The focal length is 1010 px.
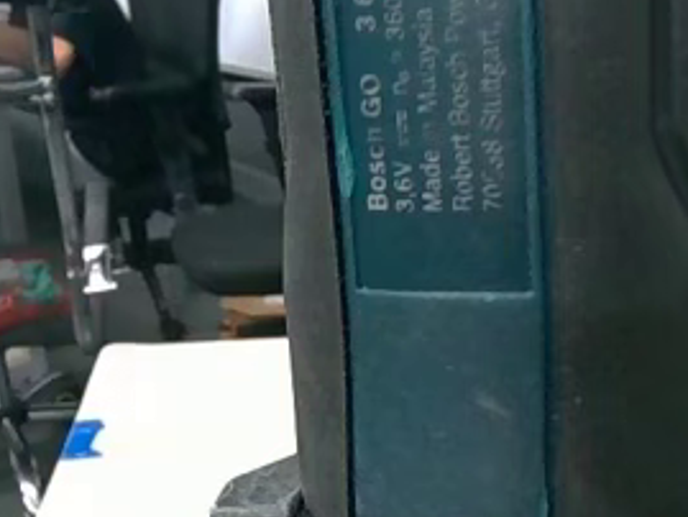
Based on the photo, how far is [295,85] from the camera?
0.230 feet

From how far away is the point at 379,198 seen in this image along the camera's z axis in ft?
0.221

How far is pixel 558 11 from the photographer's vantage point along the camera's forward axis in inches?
2.43

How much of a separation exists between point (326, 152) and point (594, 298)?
20 mm

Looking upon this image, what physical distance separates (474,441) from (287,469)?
0.025 m

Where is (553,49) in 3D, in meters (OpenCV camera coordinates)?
(0.013, -0.013, 0.062)

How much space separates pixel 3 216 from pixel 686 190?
1.647m

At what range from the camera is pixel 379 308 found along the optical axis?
0.068 metres

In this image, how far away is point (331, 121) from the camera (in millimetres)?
68

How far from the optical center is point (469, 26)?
0.209 ft

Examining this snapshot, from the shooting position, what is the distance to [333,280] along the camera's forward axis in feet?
0.228

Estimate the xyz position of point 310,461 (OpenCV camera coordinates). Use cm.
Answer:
(-0.2, 1.5, 7.5)

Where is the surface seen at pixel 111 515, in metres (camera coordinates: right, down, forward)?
(-0.112, 0.125, 0.490)

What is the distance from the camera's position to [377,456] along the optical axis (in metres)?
0.070

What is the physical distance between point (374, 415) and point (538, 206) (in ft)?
0.061

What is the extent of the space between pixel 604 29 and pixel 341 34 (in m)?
0.017

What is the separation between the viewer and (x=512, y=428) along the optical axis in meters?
0.065

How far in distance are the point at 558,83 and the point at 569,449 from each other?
24 millimetres
